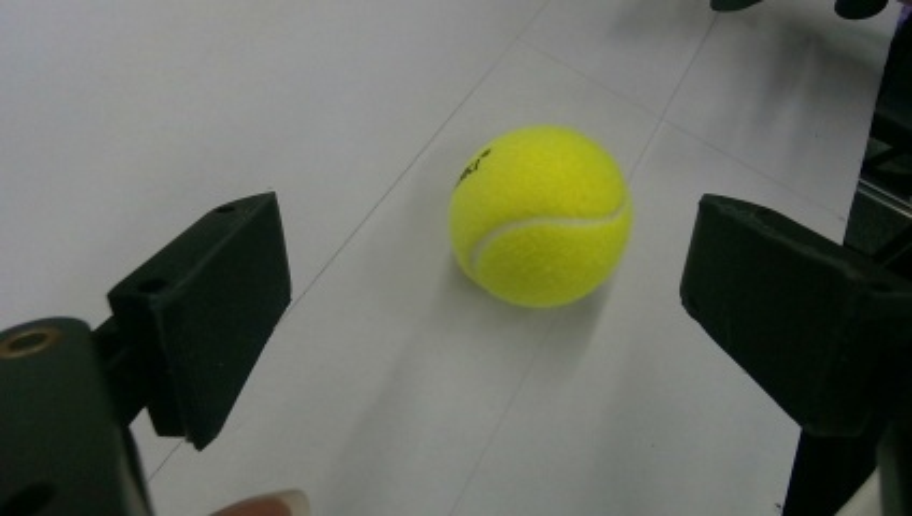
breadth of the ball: 6 cm.
